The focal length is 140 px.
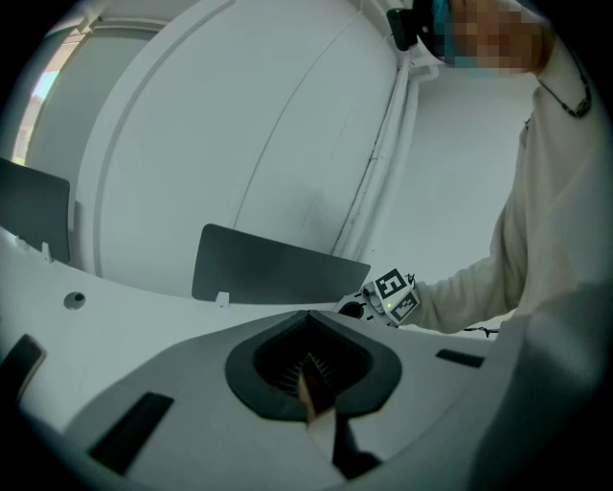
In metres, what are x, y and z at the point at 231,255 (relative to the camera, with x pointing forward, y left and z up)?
(0.377, 0.212, -0.033)

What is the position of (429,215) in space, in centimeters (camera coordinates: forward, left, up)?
(77.8, -80.8, 18.7)

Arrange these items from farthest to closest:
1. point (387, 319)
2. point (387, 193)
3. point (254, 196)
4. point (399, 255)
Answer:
point (399, 255)
point (387, 193)
point (254, 196)
point (387, 319)

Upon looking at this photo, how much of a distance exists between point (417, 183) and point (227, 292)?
4.180 ft

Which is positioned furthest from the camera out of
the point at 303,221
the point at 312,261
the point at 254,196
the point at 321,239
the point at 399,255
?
the point at 399,255

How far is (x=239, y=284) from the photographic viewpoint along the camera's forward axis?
0.421 m

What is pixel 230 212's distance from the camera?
1.460ft

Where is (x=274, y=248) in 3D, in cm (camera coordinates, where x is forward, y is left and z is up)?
(44.2, 10.1, -1.6)

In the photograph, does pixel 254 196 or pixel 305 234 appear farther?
pixel 305 234

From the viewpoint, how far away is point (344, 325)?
7.9 cm

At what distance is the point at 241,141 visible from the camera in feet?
1.257

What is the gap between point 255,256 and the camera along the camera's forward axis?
16.45 inches

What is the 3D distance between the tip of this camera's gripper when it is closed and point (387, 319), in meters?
0.210

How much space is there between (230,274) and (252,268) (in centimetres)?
6.8

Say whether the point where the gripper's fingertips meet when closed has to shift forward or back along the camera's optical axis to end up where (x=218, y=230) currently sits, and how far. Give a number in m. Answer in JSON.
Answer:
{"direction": "forward", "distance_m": 0.228}

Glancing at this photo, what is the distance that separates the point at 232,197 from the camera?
0.431 m

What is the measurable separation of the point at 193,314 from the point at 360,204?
79.1 centimetres

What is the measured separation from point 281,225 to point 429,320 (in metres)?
0.553

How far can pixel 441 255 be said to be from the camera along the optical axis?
699 mm

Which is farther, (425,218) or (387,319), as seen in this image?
(425,218)

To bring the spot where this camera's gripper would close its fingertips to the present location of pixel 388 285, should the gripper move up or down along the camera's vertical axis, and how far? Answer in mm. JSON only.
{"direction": "down", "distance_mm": 27}

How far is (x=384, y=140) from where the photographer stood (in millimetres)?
630

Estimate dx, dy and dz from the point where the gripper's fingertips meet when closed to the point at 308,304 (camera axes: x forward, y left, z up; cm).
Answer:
(51.7, -0.1, -22.3)

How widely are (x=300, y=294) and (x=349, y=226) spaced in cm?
40.9

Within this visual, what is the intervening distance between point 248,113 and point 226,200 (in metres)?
0.300

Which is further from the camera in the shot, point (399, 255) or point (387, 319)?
point (399, 255)

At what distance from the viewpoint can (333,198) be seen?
662 mm
